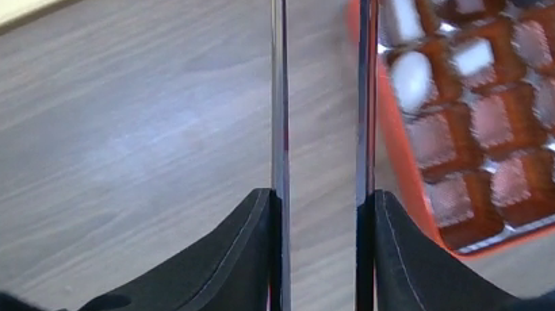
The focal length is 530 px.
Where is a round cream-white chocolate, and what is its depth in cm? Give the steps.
Position in the image: (410, 70)
Opposite edges: (410, 52), (410, 112)
Apparent size = 112 - 52 = 60 px
True size ≈ 4.0 cm
Depth = focal length * true size / apparent size = 530 * 4.0 / 60 = 35.3 cm
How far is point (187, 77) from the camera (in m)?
0.35
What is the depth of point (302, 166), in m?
0.36
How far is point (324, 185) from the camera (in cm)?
36.3
